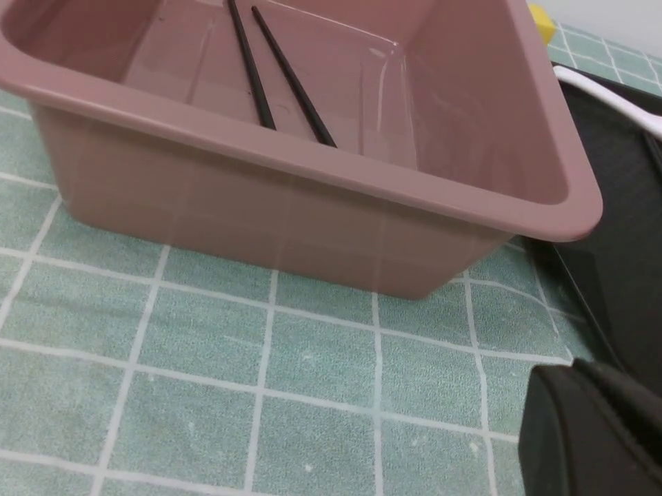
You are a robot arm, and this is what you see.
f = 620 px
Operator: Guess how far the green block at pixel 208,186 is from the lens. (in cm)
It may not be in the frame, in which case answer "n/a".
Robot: n/a
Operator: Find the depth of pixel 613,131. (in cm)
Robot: 46.0
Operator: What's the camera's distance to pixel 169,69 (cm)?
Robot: 34.3
